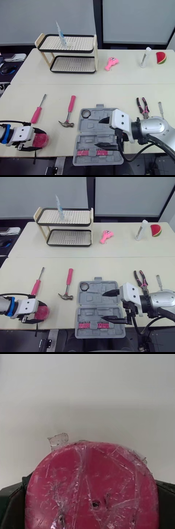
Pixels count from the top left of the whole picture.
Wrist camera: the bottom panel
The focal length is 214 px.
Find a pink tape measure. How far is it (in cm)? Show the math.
Position in the image: (88, 504)
Opposite edges: (25, 506), (158, 511)
Apparent span = √((158 − 25)² + (511 − 506)²) = 133 px
Physical span ≈ 5.4 cm
Depth = focal length × physical span / apparent span = 214 × 5.4 / 133 = 8.7 cm
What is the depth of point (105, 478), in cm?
8.7
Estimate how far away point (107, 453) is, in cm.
8.9
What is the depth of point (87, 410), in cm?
12.7
